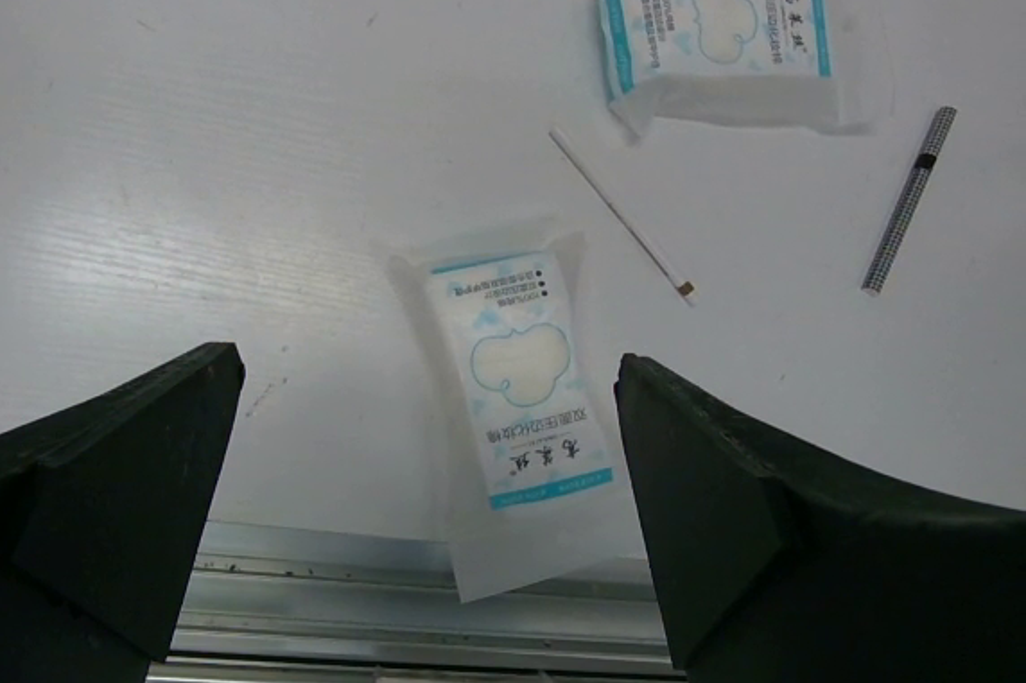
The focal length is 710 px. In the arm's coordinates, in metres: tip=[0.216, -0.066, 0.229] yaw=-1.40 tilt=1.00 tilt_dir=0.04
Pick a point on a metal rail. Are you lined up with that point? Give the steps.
Metal rail: pixel (417, 605)
Going straight down, the gripper lands at: (362, 365)
Gap right in the image ~ 0.032 m
Gap up in the image ~ -0.126 m
Image right, in the arm's axes = (cos(yaw), sin(yaw)) = (cos(-1.40), sin(-1.40)) = (0.170, -0.985)
Image up, in the arm's axes = (-sin(yaw), cos(yaw)) = (0.985, 0.170)
Move = gap right * image right + gap up * image up = 0.032 * (0.170, -0.985) + (-0.126) * (0.985, 0.170) = (-0.119, -0.053) m
Goal = tip + move = (0.216, -0.066) + (-0.119, -0.053) = (0.097, -0.119) m
Length of the move = sqrt((-0.119)**2 + (-0.053)**2) = 0.130 m
Lined up (within 0.02 m)? 0.130 >= 0.02, so no
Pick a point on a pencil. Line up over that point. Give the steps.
Pencil: pixel (908, 201)
Going straight down, the gripper lands at: (362, 365)
Gap right in the image ~ 0.326 m
Gap up in the image ~ 0.099 m
Image right, in the arm's axes = (cos(yaw), sin(yaw)) = (cos(-1.40), sin(-1.40)) = (0.170, -0.985)
Image up, in the arm's axes = (-sin(yaw), cos(yaw)) = (0.985, 0.170)
Move = gap right * image right + gap up * image up = 0.326 * (0.170, -0.985) + 0.099 * (0.985, 0.170) = (0.153, -0.304) m
Goal = tip + move = (0.216, -0.066) + (0.153, -0.304) = (0.369, -0.370) m
Length of the move = sqrt(0.153**2 + (-0.304)**2) = 0.340 m
Lined up before moving (within 0.02 m)? 0.340 >= 0.02, so no
